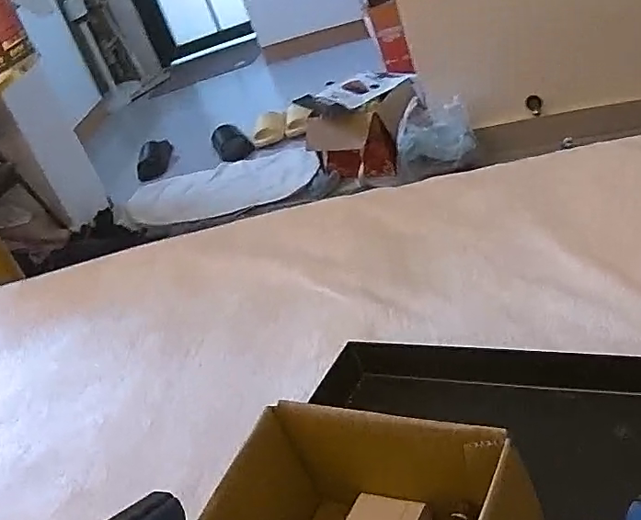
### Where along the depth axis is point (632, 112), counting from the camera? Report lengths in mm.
approx. 1539 millimetres

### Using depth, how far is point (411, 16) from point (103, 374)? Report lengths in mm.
approx. 1181 millimetres

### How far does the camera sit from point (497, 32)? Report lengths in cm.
approx. 152.2 centimetres

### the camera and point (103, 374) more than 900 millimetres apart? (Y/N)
N

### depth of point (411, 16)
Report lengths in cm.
approx. 153.7 centimetres

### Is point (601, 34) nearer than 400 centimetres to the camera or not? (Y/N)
Y

